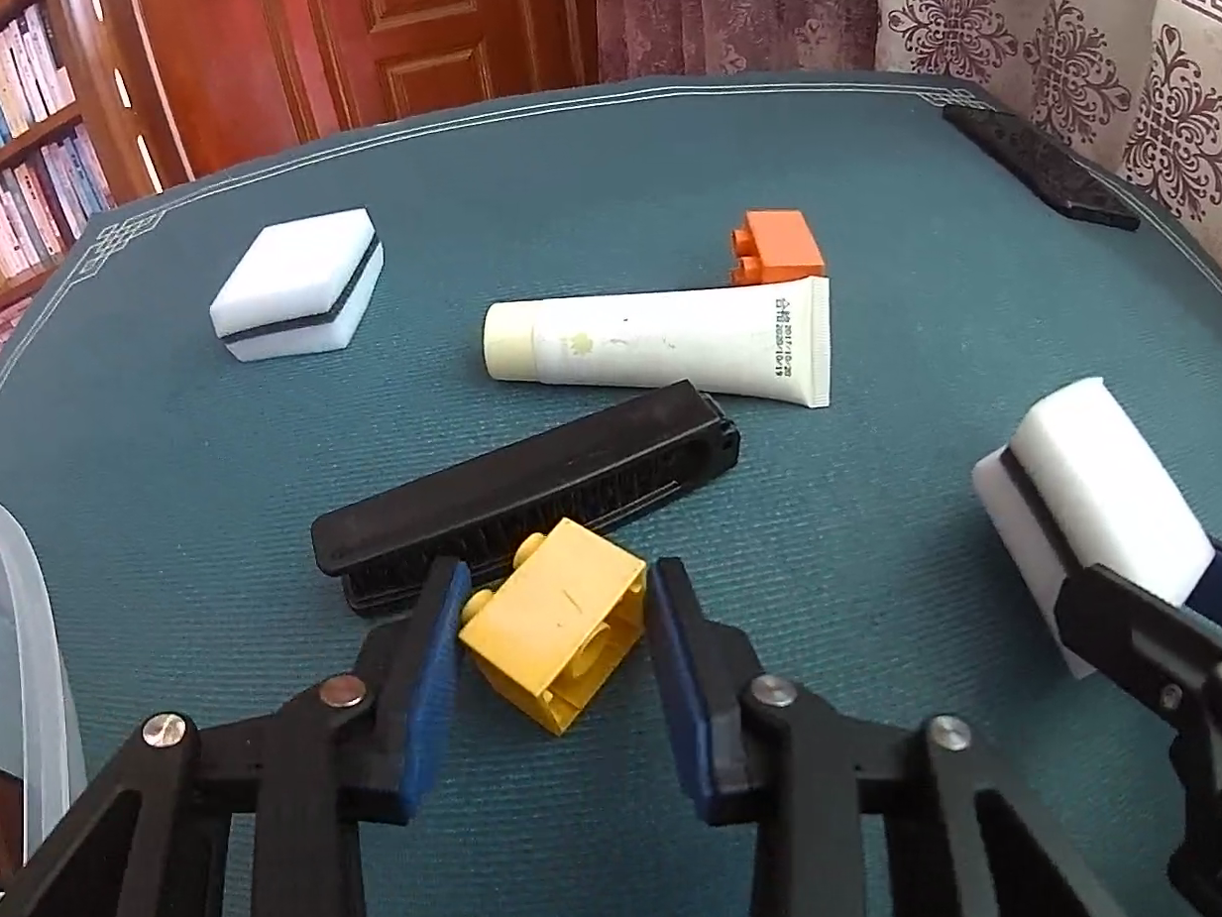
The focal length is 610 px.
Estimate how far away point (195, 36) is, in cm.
76.5
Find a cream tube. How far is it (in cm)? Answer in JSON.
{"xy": [751, 339], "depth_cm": 16.0}
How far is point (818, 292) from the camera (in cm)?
16.1
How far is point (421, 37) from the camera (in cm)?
86.7
